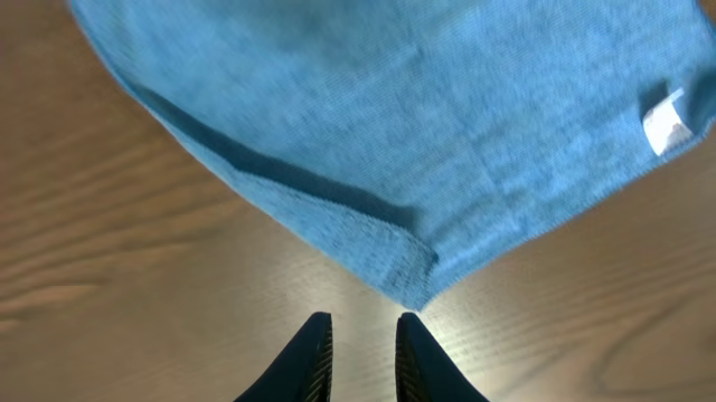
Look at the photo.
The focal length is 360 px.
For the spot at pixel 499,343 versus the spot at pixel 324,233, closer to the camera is the spot at pixel 324,233.
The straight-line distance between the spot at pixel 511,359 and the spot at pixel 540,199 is 5 inches.
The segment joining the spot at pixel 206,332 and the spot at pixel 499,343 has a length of 8 inches.
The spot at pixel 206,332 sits 10 inches from the camera.
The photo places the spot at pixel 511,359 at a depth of 10 inches.
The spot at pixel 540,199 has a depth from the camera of 9 inches.
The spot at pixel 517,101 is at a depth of 8 inches.
